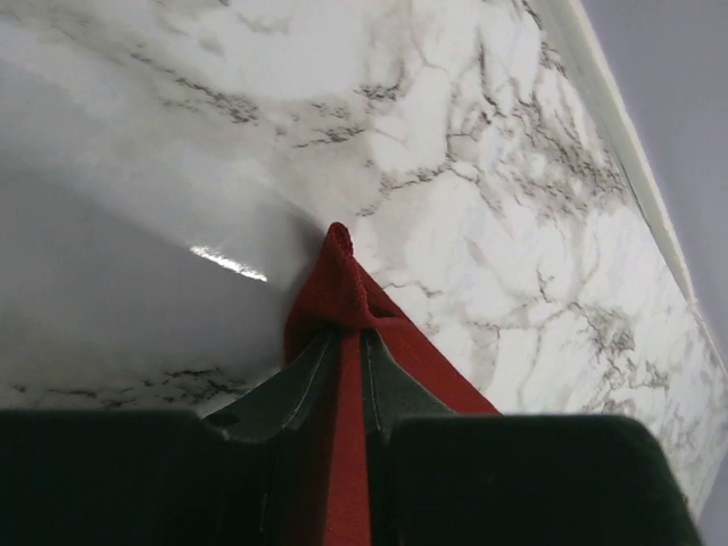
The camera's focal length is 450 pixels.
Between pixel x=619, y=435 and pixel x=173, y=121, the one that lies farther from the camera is pixel x=173, y=121.
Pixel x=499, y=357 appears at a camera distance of 8.9 inches.
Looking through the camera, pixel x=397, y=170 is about 6.1 inches away.
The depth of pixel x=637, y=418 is 15.9 inches.
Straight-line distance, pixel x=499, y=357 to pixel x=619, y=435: 8.0 inches.
